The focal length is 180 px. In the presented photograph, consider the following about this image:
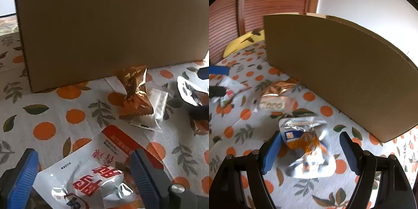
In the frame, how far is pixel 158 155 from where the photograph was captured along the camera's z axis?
0.162 m

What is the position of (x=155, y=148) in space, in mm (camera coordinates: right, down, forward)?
(49, 42, 167)

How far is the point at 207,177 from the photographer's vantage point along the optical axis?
0.149 m

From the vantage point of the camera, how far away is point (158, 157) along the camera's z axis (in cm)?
16.1

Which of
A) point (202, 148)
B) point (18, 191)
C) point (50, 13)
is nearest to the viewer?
point (18, 191)

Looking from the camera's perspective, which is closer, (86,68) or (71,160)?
(71,160)

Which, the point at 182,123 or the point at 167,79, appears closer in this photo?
the point at 182,123

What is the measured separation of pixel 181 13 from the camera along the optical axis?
0.642 feet

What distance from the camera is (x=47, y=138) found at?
0.524 ft

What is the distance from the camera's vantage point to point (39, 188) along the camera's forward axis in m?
0.116

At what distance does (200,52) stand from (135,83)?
179 mm

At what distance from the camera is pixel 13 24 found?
897 mm

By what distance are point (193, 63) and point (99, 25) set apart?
0.203 m

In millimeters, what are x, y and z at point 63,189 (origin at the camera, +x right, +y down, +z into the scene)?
(-28, 61, 119)

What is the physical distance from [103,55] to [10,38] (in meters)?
0.195

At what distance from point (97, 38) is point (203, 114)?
0.141 m

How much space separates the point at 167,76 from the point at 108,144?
0.489ft

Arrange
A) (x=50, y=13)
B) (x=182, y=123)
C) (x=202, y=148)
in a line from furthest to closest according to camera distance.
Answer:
(x=182, y=123)
(x=202, y=148)
(x=50, y=13)

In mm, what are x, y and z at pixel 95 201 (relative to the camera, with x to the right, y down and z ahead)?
(-5, 65, 110)

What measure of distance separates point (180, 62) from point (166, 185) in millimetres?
242

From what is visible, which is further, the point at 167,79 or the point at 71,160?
the point at 167,79

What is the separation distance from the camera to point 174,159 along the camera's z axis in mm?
161

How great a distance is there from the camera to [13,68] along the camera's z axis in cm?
22.3
